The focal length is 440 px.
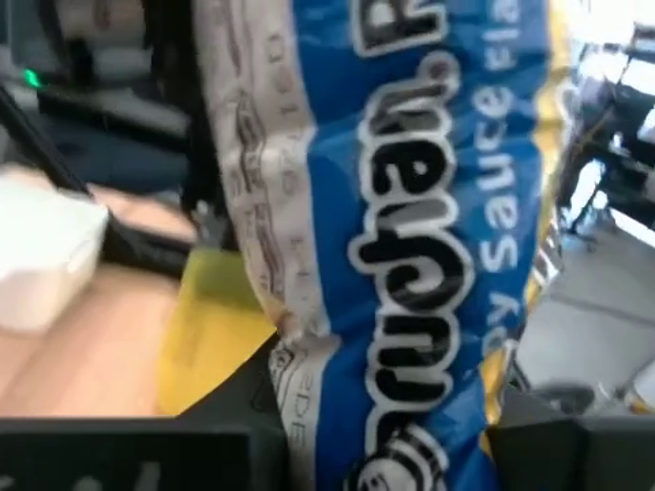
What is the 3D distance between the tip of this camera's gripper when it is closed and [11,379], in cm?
36.2

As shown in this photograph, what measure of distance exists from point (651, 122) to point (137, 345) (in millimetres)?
4816

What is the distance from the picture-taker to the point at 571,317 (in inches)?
113.36

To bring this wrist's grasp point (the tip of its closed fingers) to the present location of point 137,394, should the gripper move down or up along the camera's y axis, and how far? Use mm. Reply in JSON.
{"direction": "down", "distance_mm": 110}

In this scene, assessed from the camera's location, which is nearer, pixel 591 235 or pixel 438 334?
pixel 438 334

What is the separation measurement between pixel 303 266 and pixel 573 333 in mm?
3065

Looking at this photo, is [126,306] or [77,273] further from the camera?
[126,306]

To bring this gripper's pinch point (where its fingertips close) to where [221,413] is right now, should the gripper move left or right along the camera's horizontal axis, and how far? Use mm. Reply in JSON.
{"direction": "left", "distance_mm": 19}

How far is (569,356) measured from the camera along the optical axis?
2.44 m

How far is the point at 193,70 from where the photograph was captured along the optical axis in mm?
151

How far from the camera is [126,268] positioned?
51.7 cm

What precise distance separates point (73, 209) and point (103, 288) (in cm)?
9.1

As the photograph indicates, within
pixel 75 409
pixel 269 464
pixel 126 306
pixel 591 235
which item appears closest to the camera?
pixel 269 464

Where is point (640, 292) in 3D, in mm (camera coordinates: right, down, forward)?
(2536, 383, 3684)

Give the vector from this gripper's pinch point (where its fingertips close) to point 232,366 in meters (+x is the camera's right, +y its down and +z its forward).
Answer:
(-0.101, 0.102, 0.331)

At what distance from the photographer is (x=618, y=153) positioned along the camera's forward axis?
4118 millimetres

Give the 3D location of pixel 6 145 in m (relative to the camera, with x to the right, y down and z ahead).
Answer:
(-0.377, -0.118, 0.498)

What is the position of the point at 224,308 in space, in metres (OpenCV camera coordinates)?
(-0.120, 0.074, 0.509)

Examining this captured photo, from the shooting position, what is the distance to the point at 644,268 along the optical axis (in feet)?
14.10

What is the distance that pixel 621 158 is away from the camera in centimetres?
414.4

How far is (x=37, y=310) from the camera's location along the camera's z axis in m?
0.38

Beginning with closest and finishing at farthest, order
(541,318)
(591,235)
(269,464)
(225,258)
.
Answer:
1. (269,464)
2. (225,258)
3. (541,318)
4. (591,235)

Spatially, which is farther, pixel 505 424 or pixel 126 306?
pixel 126 306

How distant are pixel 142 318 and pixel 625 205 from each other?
5.07m

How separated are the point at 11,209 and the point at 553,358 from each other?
2.53 m

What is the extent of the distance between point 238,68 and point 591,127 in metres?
4.71

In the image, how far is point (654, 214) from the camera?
176.80 inches
